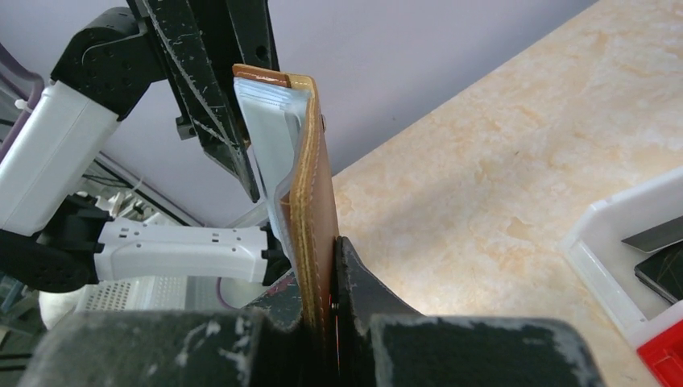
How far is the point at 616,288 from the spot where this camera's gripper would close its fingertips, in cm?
32.6

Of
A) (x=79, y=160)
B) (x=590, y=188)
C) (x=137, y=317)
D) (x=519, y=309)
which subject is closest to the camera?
(x=137, y=317)

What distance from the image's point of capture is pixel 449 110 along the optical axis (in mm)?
671

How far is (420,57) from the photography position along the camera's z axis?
679mm

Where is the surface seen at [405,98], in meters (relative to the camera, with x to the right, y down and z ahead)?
(0.133, -0.203, 0.727)

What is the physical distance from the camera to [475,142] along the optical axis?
58.8cm

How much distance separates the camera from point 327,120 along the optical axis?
726 millimetres

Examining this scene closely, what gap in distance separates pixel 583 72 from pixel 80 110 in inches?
26.56

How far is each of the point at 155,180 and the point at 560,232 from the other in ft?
2.350

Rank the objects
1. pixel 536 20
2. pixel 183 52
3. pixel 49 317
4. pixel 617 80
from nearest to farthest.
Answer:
pixel 183 52
pixel 617 80
pixel 536 20
pixel 49 317

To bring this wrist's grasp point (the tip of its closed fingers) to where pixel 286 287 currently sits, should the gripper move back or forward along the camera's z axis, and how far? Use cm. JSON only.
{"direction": "back", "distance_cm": 5.8}

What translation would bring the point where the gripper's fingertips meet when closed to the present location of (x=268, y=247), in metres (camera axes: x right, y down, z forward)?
(-0.093, 0.048, 0.311)

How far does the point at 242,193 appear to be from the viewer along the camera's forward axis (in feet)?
2.582

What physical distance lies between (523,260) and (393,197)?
0.791 ft

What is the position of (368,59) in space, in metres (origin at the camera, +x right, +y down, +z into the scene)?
(0.051, -0.260, 0.663)

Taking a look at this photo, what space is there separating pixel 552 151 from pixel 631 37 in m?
0.245

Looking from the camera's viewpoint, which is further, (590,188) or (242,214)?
(242,214)

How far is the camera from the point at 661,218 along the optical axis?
361 millimetres

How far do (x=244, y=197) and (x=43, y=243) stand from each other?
1.462 ft

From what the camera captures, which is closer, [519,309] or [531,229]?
[519,309]

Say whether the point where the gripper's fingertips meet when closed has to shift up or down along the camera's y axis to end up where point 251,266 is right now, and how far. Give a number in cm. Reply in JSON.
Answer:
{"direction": "down", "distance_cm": 7.1}

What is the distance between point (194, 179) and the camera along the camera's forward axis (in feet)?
2.409

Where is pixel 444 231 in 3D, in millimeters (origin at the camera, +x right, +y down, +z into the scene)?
(152, 53, 516)

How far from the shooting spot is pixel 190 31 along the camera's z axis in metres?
0.207

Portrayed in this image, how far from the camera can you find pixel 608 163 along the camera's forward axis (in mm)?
445

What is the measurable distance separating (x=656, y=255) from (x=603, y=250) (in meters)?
0.045

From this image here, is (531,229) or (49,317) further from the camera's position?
(49,317)
